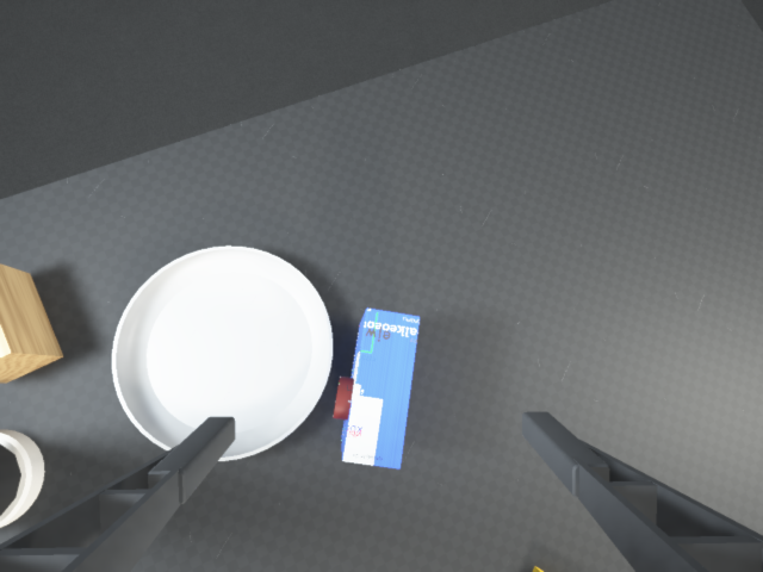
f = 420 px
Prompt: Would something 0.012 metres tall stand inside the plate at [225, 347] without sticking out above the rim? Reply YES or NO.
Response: YES

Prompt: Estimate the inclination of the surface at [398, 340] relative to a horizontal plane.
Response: approximately 0 degrees

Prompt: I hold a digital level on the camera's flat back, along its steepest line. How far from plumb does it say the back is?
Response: approximately 76 degrees

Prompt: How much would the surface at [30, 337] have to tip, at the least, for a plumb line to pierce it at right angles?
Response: approximately 90 degrees

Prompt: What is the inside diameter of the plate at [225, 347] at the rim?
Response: approximately 0.207 metres

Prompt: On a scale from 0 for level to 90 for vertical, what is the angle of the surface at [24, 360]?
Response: approximately 90 degrees

